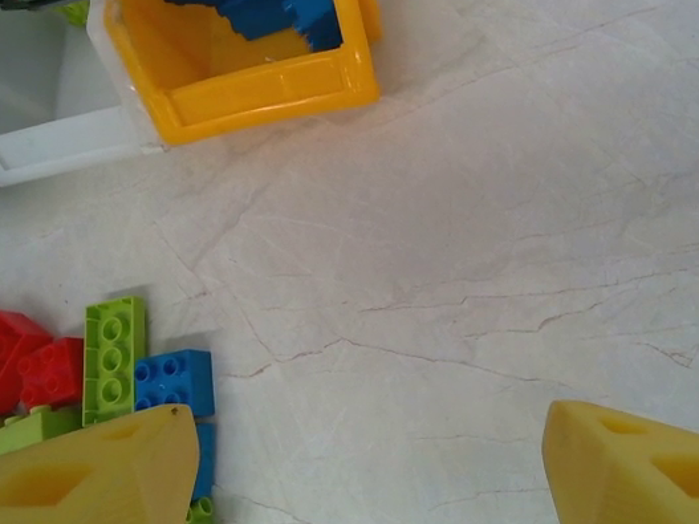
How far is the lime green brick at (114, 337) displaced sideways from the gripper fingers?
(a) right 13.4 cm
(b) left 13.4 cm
b
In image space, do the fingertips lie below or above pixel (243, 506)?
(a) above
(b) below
a
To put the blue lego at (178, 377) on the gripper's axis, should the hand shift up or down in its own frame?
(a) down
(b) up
a
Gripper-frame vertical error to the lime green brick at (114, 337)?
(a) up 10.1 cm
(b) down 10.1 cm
b
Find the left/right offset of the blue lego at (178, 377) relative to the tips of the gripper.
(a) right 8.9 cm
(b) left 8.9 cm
b
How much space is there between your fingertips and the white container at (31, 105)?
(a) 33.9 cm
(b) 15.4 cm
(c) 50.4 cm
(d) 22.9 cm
a
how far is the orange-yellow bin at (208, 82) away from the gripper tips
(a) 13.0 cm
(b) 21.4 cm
b
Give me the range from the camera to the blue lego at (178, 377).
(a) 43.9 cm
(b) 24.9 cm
b
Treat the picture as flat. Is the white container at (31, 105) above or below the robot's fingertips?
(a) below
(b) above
b
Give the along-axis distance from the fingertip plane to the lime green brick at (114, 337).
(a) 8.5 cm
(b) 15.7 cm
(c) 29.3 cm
b
